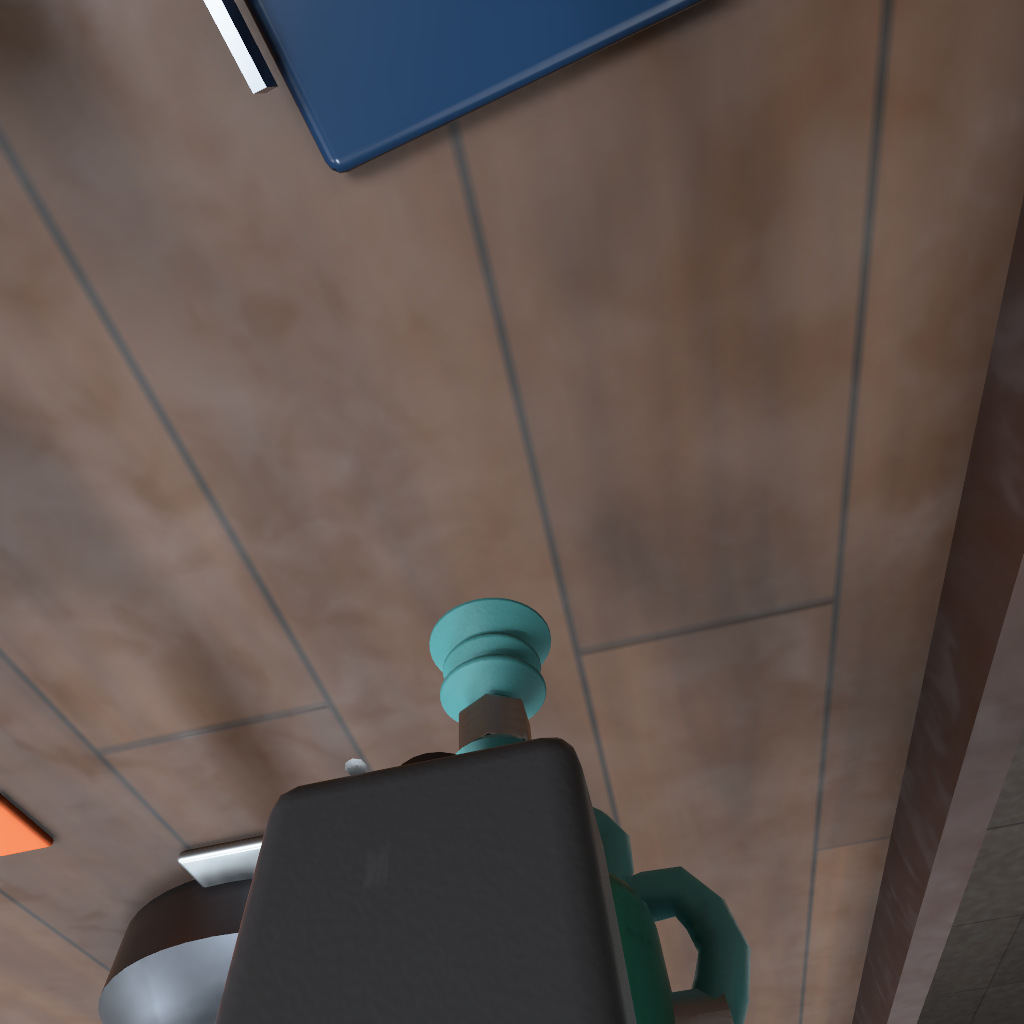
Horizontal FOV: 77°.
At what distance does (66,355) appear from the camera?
0.174 meters

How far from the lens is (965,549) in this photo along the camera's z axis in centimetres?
22.5

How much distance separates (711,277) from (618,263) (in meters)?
0.026

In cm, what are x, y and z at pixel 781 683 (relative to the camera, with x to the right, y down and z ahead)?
(11.2, 7.1, 26.9)

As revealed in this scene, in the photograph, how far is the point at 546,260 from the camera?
0.554ft

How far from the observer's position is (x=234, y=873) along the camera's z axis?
0.310 m

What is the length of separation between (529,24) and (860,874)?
0.430 meters

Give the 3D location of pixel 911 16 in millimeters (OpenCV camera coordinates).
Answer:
(90, -111, 145)

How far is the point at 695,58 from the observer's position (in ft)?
0.481

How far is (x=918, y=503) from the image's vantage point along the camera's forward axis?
8.72 inches

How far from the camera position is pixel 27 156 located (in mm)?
148

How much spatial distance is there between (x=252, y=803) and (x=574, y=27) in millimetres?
307

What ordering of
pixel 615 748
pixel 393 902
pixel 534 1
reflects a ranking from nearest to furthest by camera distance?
pixel 393 902
pixel 534 1
pixel 615 748

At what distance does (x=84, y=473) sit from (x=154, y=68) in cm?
11.2

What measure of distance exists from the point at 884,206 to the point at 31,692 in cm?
32.2

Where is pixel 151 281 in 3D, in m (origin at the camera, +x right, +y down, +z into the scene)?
(-0.092, -0.059, 0.165)

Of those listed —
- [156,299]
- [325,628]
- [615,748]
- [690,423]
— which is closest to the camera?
[156,299]

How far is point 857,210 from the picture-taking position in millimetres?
167

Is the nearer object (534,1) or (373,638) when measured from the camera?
(534,1)

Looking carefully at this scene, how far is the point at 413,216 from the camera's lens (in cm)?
16.1

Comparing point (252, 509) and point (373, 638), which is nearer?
point (252, 509)

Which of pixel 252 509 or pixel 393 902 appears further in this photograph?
pixel 252 509

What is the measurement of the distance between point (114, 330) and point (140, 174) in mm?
41
